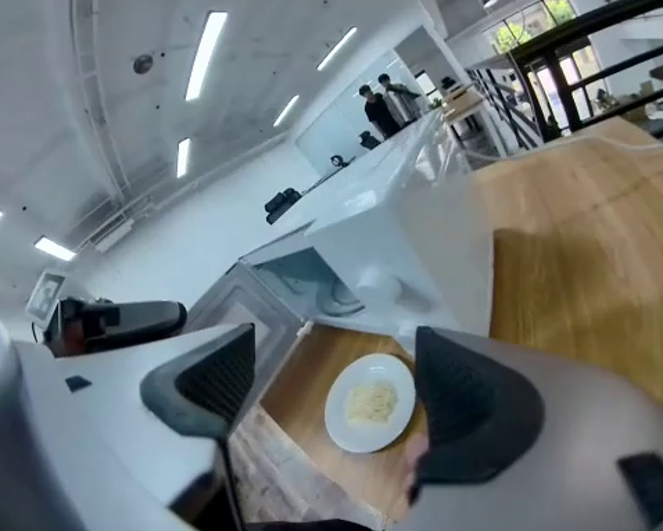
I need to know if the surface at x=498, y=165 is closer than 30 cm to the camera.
No

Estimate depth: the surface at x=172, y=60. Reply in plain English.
Looks like 160.2 cm.

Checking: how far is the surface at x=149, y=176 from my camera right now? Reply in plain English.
Maybe 348.7 cm.

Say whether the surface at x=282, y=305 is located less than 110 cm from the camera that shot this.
Yes

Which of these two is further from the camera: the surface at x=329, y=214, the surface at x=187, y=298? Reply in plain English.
The surface at x=187, y=298, by depth.

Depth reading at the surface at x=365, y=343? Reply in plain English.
Estimated at 39.3 cm.

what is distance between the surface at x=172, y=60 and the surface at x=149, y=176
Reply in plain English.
I get 277.0 cm.

